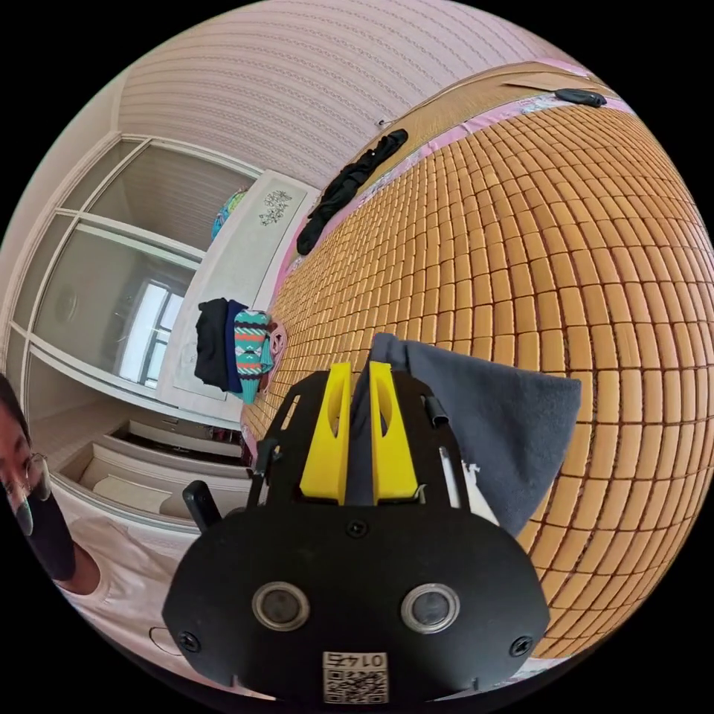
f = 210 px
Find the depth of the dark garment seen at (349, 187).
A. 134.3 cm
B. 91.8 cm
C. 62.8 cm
C
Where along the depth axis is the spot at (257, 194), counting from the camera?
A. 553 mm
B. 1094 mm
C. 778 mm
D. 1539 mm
B
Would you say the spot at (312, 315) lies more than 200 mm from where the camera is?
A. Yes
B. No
A
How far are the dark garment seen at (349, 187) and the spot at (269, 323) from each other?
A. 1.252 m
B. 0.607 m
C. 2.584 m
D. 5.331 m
B
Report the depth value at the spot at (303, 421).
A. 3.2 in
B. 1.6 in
A
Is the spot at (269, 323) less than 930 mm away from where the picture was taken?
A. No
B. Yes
B
